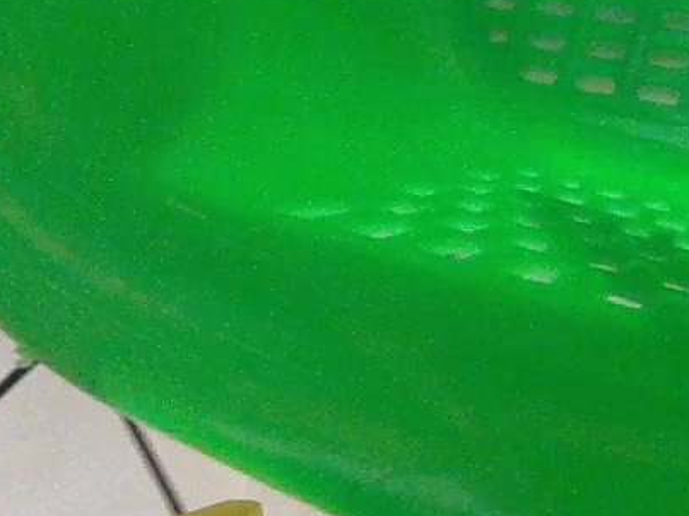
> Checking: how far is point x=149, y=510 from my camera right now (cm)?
18.4 centimeters.
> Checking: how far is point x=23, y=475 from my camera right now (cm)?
20.7 centimeters.
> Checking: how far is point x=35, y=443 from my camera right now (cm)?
20.4 centimeters.
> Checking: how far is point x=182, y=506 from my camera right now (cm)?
17.9 centimeters.
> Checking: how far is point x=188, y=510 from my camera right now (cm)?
17.8 centimeters.
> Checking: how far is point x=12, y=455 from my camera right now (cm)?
20.9 centimeters.
